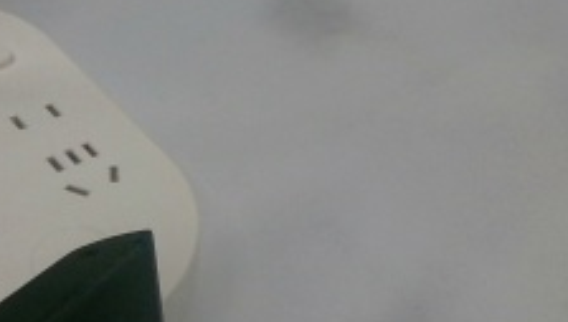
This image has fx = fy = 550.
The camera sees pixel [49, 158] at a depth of 0.209 m.
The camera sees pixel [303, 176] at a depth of 0.265 m.
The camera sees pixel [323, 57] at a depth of 0.331 m.
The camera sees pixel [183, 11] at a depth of 0.336 m.
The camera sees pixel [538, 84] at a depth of 0.353 m.
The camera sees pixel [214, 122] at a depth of 0.279 m.
